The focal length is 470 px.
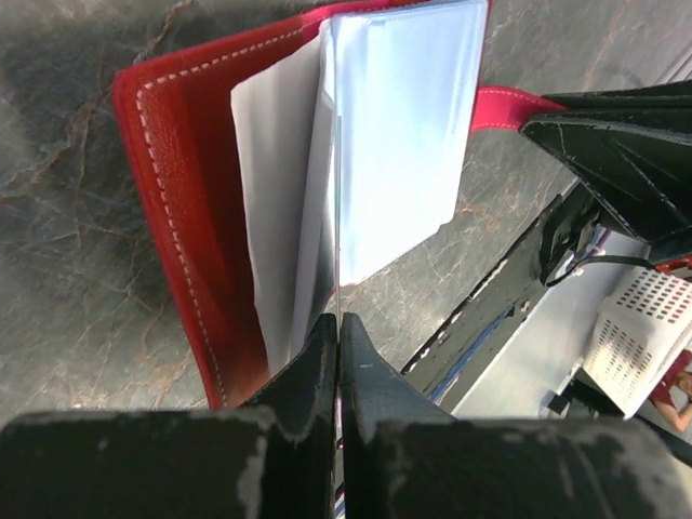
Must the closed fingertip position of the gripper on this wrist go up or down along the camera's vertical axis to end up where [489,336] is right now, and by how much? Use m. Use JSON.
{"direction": "down", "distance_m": 0.042}

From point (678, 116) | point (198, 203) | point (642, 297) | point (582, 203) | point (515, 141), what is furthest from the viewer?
point (642, 297)

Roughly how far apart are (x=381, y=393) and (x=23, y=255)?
0.278ft

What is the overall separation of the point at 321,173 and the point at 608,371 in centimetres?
78.6

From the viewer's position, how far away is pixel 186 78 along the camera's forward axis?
0.106 meters

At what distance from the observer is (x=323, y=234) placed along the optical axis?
0.468ft

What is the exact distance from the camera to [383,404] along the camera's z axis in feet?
0.251

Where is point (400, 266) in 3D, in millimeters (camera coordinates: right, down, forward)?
(26, 3, 228)

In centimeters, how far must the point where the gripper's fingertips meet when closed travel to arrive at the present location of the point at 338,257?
2.7

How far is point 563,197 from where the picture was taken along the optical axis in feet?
1.207

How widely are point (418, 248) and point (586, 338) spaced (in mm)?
647

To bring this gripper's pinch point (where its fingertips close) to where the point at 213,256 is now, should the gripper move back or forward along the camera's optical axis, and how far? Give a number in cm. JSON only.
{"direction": "back", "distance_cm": 2.4}

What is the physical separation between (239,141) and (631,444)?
108 mm

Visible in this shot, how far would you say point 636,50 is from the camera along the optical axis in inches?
13.42

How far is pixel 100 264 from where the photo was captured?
0.117m

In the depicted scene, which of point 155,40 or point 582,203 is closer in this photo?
point 155,40

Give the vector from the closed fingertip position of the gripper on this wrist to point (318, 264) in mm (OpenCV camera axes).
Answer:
(-6, -18, -6)

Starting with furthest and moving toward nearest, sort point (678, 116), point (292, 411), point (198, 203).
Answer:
point (678, 116)
point (198, 203)
point (292, 411)

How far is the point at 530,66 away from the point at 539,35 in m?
0.015

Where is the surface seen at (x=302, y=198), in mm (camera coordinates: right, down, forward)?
(-13, -18, 142)

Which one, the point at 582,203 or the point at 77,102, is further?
the point at 582,203

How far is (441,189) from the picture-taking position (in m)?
0.191

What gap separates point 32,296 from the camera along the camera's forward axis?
0.357 ft

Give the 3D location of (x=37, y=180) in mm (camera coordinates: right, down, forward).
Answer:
(-66, -17, 99)

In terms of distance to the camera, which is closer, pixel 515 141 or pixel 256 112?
pixel 256 112

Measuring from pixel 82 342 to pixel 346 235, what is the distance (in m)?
0.088

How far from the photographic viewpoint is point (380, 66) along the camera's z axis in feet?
0.478
